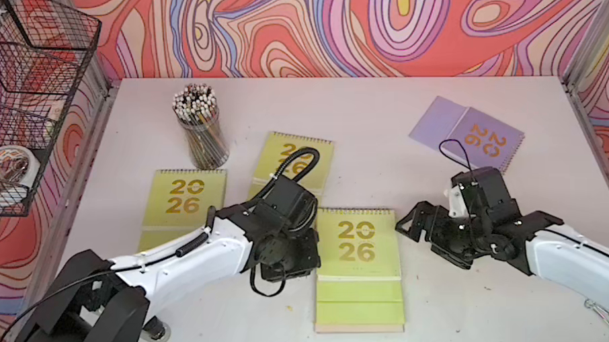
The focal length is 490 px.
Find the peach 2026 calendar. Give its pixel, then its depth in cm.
(321, 328), 84.9 cm
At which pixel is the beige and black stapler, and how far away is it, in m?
(152, 330), 0.814 m
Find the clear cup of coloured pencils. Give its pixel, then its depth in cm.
(196, 106), 92.7 cm
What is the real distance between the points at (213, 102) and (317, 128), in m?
0.274
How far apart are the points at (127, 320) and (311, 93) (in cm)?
87.1
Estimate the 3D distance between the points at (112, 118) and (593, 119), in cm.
116.6
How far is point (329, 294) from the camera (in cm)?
86.6
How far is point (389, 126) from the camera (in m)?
1.139
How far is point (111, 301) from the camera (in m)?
0.481
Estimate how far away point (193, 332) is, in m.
0.849
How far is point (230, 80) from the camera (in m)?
1.261
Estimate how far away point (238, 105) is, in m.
1.253
